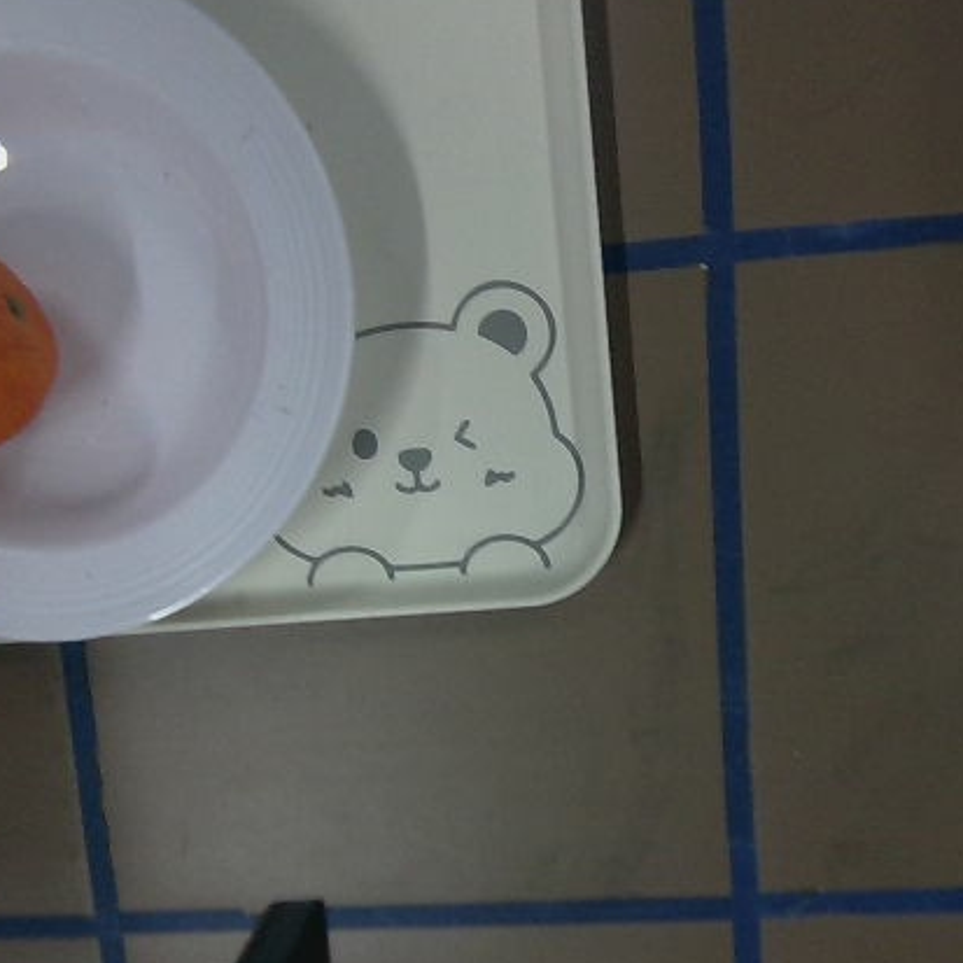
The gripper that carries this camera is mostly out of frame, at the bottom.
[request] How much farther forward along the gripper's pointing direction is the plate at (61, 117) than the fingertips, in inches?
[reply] 8.5
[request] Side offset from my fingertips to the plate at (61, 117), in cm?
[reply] 18.1 to the left
